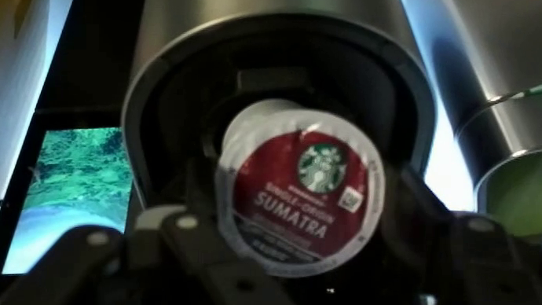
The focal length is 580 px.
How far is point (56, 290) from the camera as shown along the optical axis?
97 millimetres

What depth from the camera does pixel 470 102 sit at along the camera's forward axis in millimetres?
408

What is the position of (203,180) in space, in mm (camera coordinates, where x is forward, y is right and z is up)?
(147, -17, -7)

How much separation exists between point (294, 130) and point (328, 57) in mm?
52

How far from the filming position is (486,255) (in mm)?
118

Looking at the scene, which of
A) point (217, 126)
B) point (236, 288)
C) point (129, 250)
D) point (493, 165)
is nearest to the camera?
point (236, 288)

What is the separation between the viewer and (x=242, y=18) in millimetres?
180

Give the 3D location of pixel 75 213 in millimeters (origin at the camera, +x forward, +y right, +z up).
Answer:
(270, -95, -30)

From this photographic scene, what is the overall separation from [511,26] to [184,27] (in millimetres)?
311

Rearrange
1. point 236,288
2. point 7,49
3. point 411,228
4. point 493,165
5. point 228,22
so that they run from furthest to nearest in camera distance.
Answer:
point 493,165
point 7,49
point 228,22
point 411,228
point 236,288

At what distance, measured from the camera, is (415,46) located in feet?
0.662

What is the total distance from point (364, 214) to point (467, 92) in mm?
281

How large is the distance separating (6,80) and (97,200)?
135 mm

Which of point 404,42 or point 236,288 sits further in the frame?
point 404,42

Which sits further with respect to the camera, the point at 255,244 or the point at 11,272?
the point at 11,272

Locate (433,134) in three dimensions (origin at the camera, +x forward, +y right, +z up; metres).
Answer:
(0.221, 0.058, 0.007)

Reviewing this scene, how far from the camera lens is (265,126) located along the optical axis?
151 millimetres

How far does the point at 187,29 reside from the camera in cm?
18.6

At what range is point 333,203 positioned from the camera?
6.22 inches

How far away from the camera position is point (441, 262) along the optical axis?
13.5 cm

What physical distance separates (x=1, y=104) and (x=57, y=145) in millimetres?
82

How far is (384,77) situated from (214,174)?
80 mm
